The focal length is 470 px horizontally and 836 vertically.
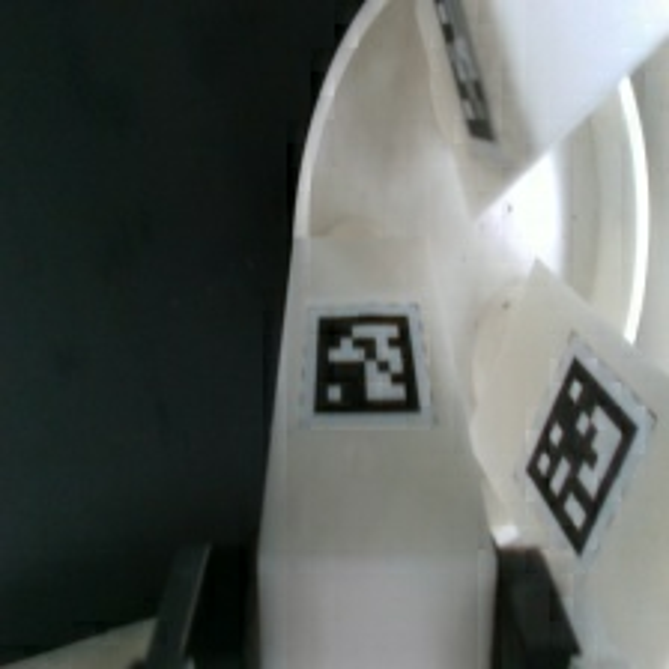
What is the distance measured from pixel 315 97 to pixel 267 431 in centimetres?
7.0

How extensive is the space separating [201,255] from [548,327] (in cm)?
11.2

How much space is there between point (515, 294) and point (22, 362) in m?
0.173

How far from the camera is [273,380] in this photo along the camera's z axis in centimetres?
17.2

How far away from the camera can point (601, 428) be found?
10.6 cm

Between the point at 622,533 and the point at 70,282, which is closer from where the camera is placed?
the point at 622,533

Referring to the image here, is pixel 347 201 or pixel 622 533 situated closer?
pixel 622 533

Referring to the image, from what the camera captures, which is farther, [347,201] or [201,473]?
[201,473]

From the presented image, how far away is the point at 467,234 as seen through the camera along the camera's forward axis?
0.156 m

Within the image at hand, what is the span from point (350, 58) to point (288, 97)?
3.0 centimetres

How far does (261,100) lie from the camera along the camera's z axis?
0.516 feet

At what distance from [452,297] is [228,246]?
78 mm

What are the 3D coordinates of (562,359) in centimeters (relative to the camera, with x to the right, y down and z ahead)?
(5.6, 0.4, 11.9)

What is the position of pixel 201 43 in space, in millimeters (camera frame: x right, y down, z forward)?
(-45, -52, 154)

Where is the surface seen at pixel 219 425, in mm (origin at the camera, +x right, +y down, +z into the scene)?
(-44, 20, 174)

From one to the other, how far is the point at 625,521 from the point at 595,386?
0.74 inches

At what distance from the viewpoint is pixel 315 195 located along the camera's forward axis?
0.146 metres

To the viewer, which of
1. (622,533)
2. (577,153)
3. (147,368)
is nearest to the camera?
(622,533)

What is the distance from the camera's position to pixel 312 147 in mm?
135

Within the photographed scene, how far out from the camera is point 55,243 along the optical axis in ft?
0.537

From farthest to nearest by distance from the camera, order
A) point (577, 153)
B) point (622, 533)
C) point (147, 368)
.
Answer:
point (147, 368)
point (577, 153)
point (622, 533)

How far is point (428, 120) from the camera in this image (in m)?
0.152

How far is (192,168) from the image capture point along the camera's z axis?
0.526ft
